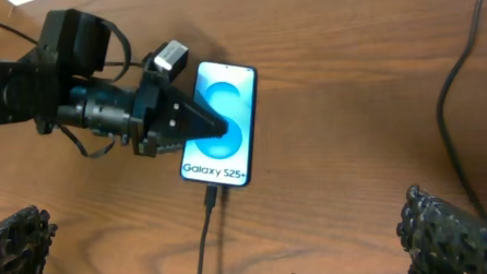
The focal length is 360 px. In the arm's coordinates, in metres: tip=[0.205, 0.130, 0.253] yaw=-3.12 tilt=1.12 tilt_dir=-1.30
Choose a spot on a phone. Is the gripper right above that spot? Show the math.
Phone: pixel (215, 163)
Where the gripper would land: below the picture
Gap right in the picture ≈ -0.120 m
Gap up in the picture ≈ 0.150 m
Picture right, in the arm's axes = (cos(yaw), sin(yaw)) = (cos(-3.12), sin(-3.12)) = (-1.000, -0.022)
Picture up, in the arm's axes = (-sin(yaw), cos(yaw)) = (0.022, -1.000)
Move = gap right × picture right + gap up × picture up = -0.120 × (-1.000, -0.022) + 0.150 × (0.022, -1.000) = (0.123, -0.147) m
Goal = tip + move = (0.205, 0.130) + (0.123, -0.147) = (0.328, -0.017) m
Length of the move = √(0.123² + (-0.147)²) = 0.192 m
Lined up (within 0.02 m)? 0.192 ≥ 0.02, so no
